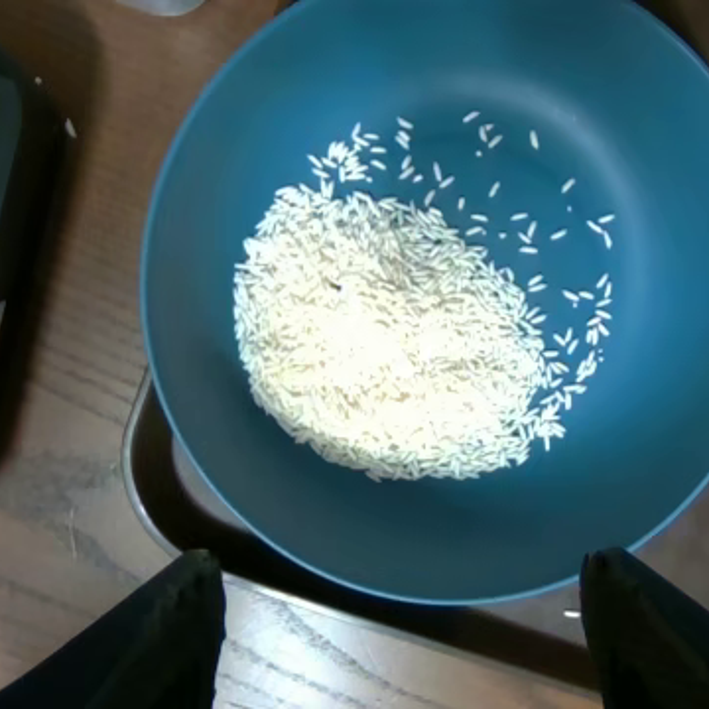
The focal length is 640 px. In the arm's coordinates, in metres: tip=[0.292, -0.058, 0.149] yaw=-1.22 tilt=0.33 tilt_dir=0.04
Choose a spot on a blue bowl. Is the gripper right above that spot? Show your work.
Blue bowl: pixel (572, 69)
Spot straight below the gripper: (362, 390)
Offset right in the image ≈ 0.070 m
Offset up in the image ≈ 0.113 m
Image right, in the arm's axes = (cos(yaw), sin(yaw)) = (cos(-1.22), sin(-1.22)) = (0.344, -0.939)
Image up, in the arm's axes = (-sin(yaw), cos(yaw)) = (0.939, 0.344)
Move = offset right · image right + offset up · image up = 0.070 · (0.344, -0.939) + 0.113 · (0.939, 0.344) = (0.130, -0.027) m
New position = tip + move = (0.292, -0.058) + (0.130, -0.027) = (0.422, -0.085) m
Length of the move = √(0.130² + (-0.027)²) = 0.133 m
Lined up (within 0.02 m)? 0.133 ≥ 0.02, so no
